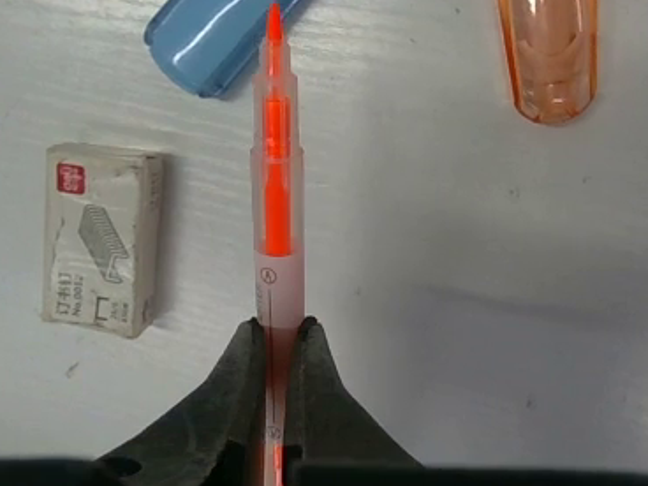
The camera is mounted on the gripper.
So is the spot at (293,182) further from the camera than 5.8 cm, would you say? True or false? True.
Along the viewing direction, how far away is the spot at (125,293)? Approximately 19.9 cm.
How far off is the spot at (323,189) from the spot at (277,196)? Approximately 6.8 cm.
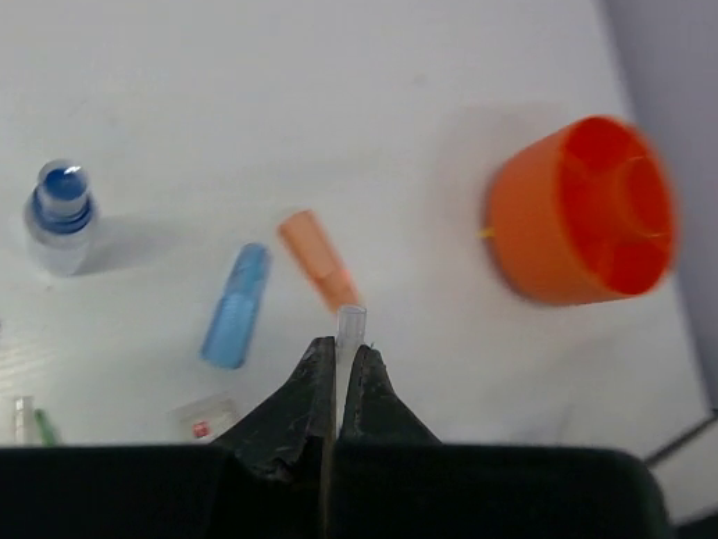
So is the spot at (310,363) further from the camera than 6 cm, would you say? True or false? True.
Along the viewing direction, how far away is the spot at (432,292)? Approximately 44.4 cm.
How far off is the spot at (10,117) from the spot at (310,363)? Approximately 29.5 cm.
